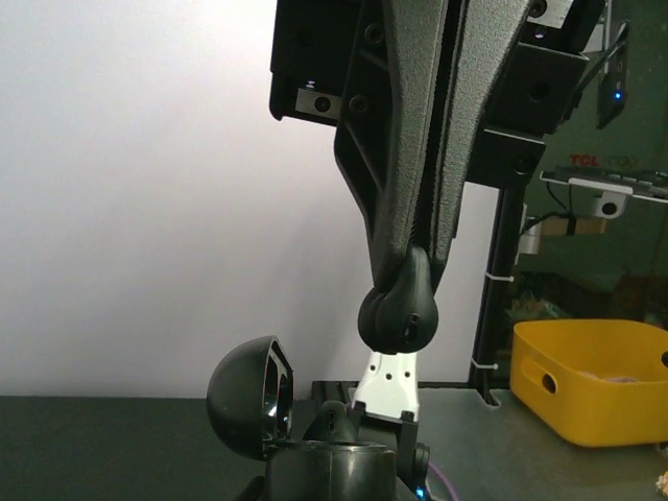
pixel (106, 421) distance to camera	63.6cm
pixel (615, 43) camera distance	49.6cm
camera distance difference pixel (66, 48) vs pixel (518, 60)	46.5cm
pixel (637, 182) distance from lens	61.4cm
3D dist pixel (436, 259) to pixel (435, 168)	2.1cm
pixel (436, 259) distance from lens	10.2cm
